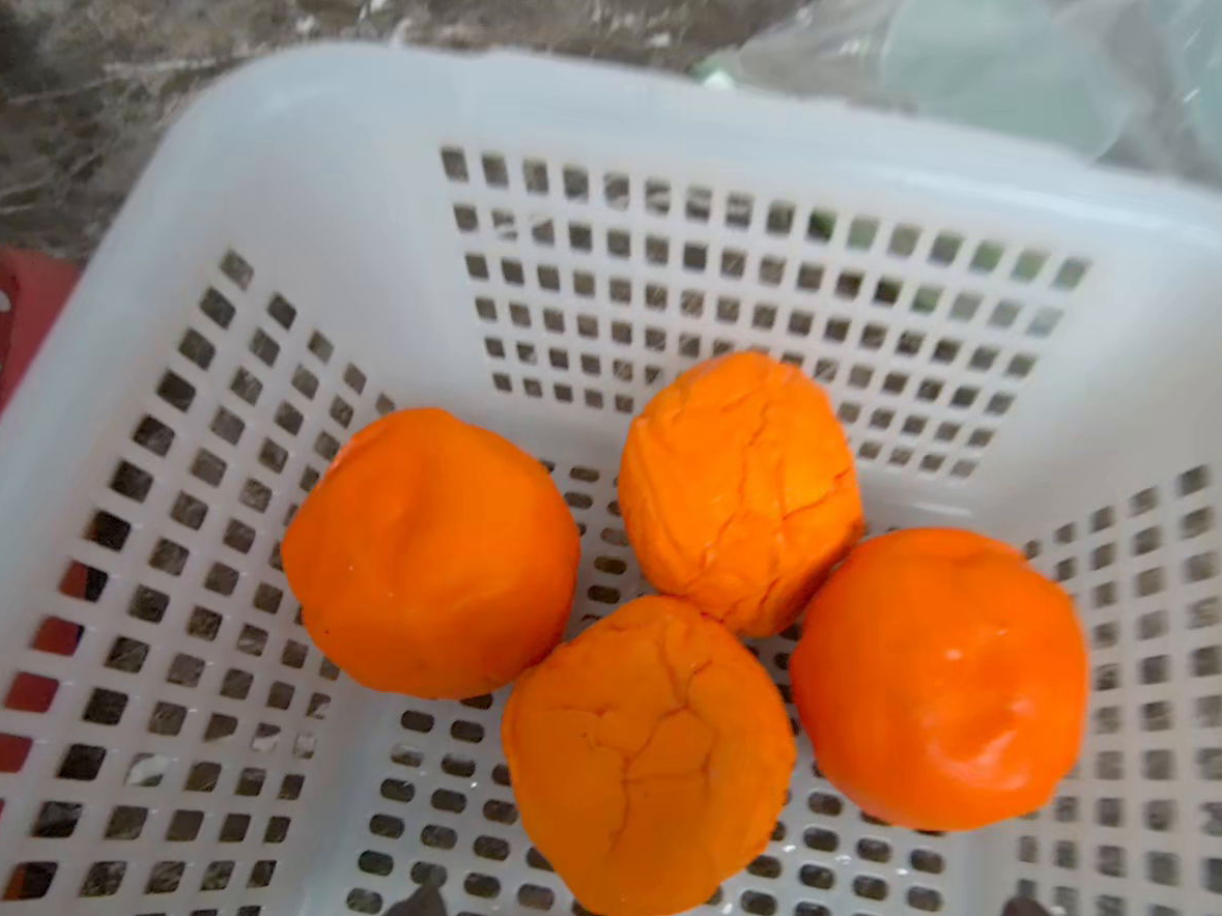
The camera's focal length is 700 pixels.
State which way the orange located at [937, 668] must move sideways for it to be horizontally centred in the photo. Answer in JSON. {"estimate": "left"}
With the white basket located at [487, 237] as the reference, is the orange located at [937, 668] to its left or right in the image? Answer in JSON. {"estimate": "right"}
Is the gripper opening of 10 centimetres wide enough to fit around the orange located at [937, 668]? Answer in JSON. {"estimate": true}
